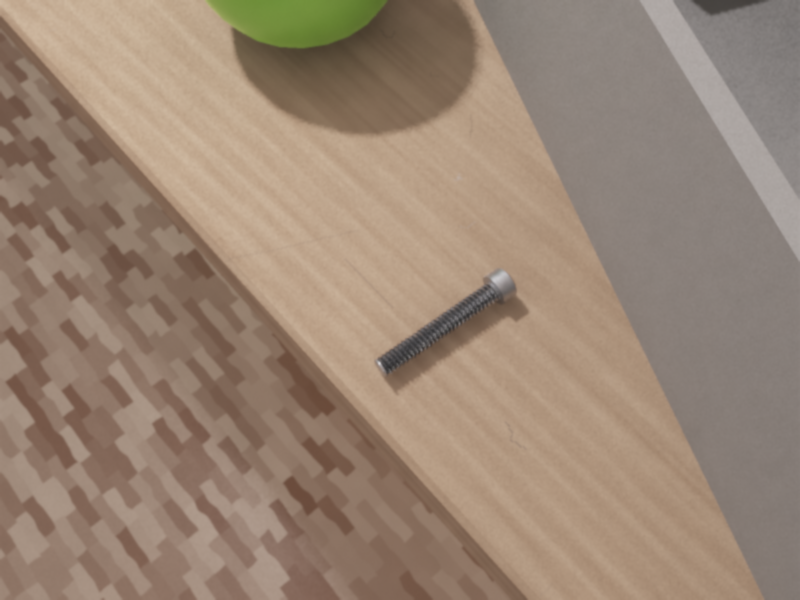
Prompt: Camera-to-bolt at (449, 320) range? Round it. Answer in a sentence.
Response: The camera sees the bolt at (449, 320) at a depth of 0.20 m.

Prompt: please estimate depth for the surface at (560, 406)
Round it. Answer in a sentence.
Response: Along the camera's viewing axis, the surface at (560, 406) is 0.19 m out.

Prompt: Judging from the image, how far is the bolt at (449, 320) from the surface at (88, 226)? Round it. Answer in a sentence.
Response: The bolt at (449, 320) and the surface at (88, 226) are 0.95 m apart.

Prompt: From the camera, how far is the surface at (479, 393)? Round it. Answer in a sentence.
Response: Looking through the camera, the surface at (479, 393) is about 0.20 m away.

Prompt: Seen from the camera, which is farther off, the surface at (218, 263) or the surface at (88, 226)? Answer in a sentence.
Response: Between the surface at (218, 263) and the surface at (88, 226), the one lying at greater depth is the surface at (88, 226).

